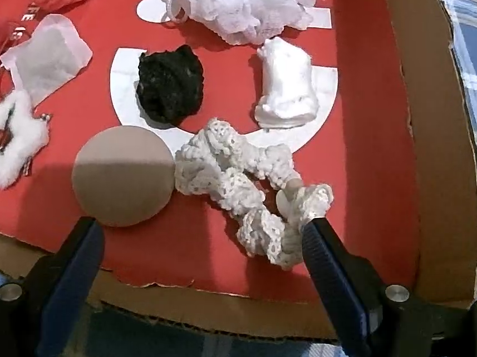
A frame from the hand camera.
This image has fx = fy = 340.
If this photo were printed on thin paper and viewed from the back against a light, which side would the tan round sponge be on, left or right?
right
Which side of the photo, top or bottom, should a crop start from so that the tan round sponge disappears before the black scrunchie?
bottom
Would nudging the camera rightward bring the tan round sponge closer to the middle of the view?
no
